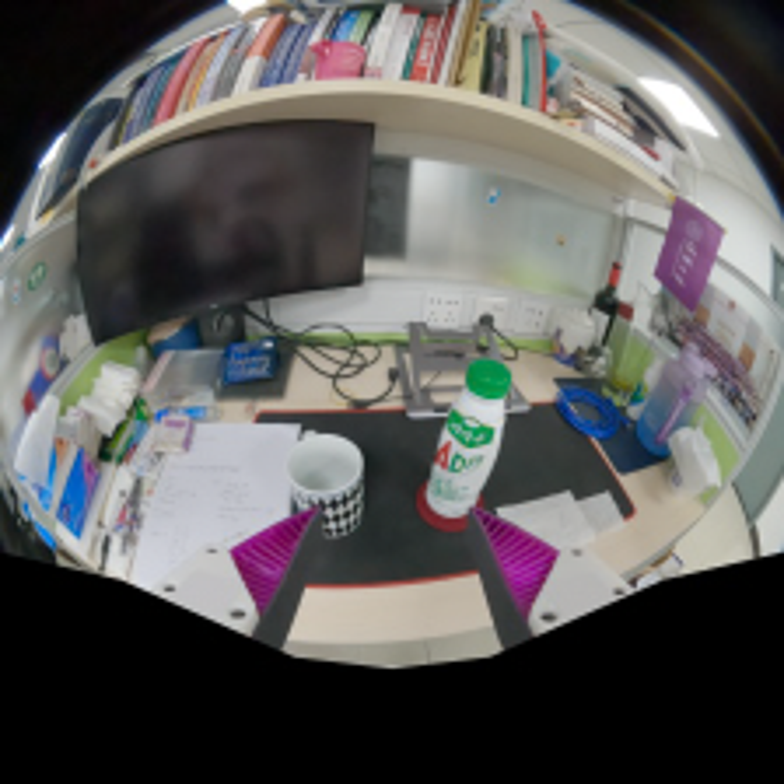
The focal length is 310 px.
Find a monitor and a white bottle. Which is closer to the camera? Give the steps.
Monitor: at (243, 215), depth ~ 38.4 cm
White bottle: at (470, 442), depth ~ 27.0 cm
Comparison: 27.0 < 38.4
Closer: white bottle
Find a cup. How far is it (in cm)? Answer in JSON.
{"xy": [323, 470], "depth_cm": 34.2}
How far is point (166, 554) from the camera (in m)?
0.245
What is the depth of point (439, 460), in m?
0.307
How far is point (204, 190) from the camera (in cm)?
32.3
